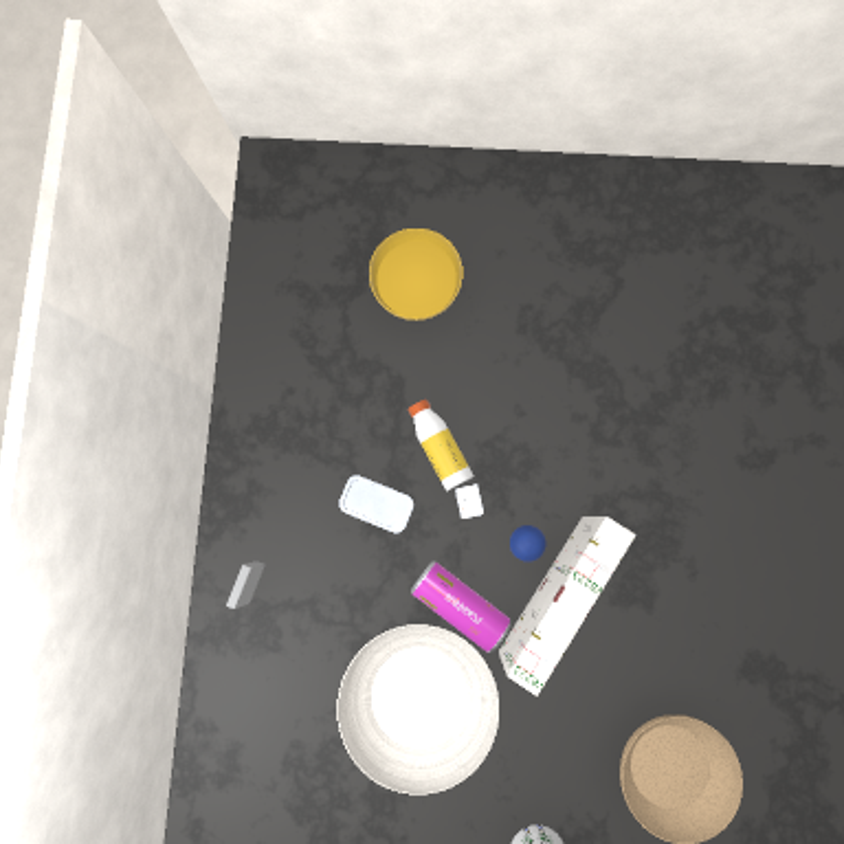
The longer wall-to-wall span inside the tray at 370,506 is 3 inches.
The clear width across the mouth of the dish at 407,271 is 5 inches.
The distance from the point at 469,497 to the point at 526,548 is 5 inches.
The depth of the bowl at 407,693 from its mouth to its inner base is 2 inches.
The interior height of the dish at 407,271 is 1 inch.
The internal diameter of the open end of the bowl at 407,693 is 8 inches.
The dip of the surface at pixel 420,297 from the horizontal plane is 0°.
